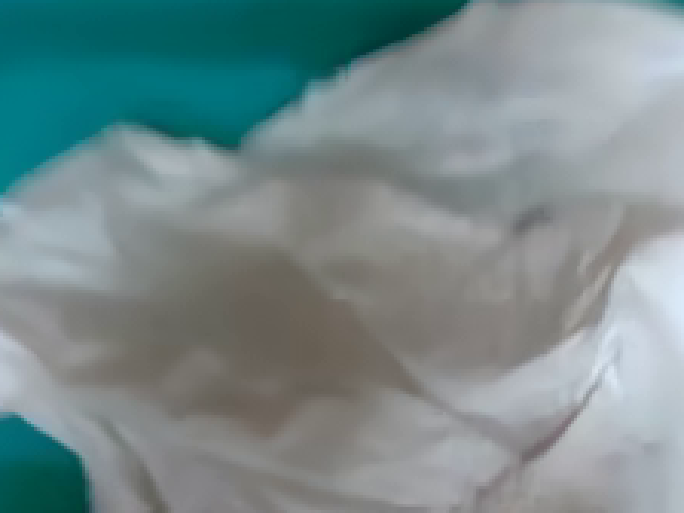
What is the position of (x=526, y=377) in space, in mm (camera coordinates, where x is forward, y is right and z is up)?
(148, 28, -18)

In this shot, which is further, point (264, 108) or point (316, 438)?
point (264, 108)

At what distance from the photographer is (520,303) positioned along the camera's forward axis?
153 mm

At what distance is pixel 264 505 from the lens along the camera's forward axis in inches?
6.21

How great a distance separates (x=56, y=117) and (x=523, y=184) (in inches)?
3.23

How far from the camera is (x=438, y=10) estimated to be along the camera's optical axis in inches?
6.28

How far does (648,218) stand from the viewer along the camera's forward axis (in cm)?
14.9

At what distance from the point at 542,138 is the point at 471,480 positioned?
55 millimetres

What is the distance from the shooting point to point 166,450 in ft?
0.521

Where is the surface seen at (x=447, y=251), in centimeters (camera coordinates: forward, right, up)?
(16.1, 1.7, 0.1)

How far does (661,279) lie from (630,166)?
1.9 cm

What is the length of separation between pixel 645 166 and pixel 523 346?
1.36 inches

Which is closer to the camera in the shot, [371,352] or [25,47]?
[371,352]

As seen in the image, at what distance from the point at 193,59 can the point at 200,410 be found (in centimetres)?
6.0

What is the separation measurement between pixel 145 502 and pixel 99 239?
0.042 m

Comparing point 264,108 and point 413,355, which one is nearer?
point 413,355

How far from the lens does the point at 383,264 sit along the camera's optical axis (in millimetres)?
164

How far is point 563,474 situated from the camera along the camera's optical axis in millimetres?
150

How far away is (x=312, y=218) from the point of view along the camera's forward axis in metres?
0.168

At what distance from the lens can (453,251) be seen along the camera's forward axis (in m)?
0.160

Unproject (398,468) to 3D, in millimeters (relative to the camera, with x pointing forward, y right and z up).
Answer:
(153, 9, -32)
